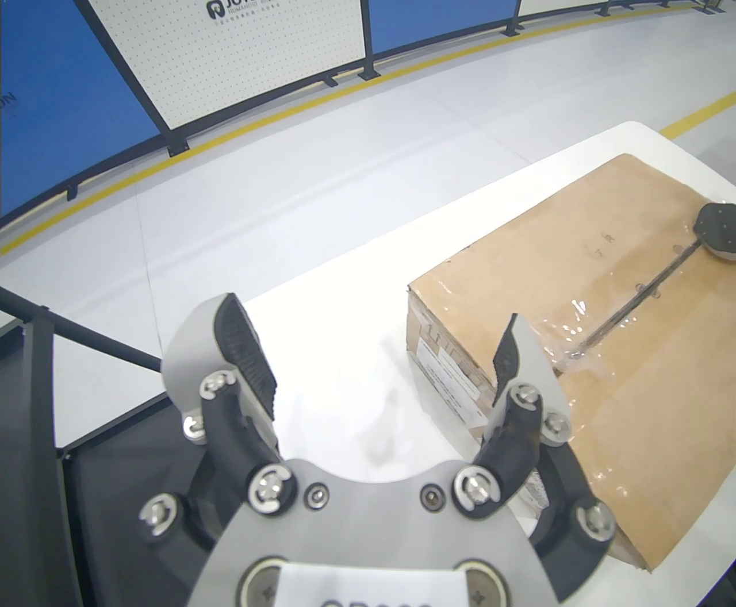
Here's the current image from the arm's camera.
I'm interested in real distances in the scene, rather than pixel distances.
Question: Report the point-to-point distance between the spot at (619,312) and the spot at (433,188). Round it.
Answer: About 1.4 meters, straight-line.

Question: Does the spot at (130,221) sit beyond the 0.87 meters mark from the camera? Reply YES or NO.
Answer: YES

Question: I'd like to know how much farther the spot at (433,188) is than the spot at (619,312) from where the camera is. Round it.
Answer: 1.2 meters, approximately.

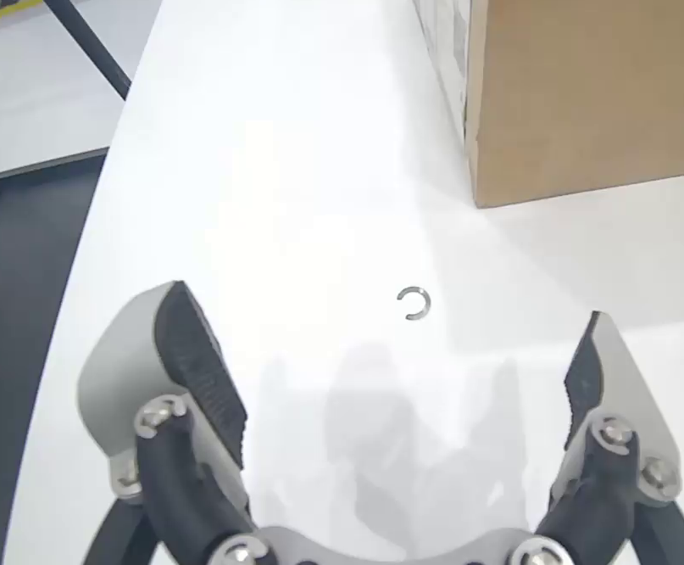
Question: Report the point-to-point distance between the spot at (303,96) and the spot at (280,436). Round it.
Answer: About 0.2 meters, straight-line.

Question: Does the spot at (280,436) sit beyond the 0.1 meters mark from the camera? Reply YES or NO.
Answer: YES

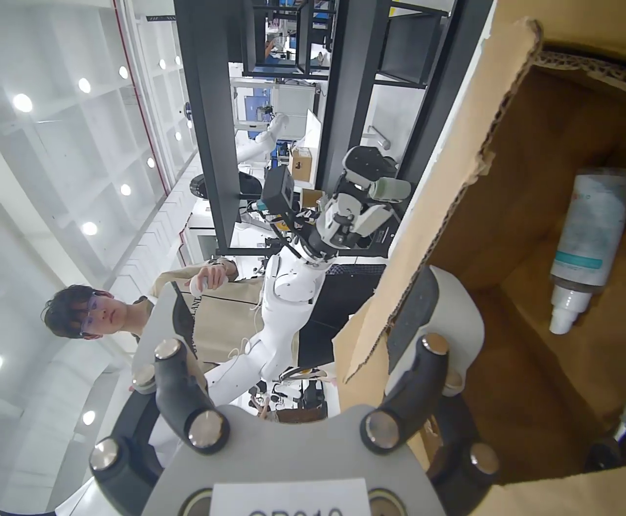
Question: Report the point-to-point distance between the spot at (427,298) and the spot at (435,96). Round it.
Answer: About 0.9 meters, straight-line.

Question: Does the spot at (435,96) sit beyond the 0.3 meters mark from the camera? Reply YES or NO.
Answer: YES

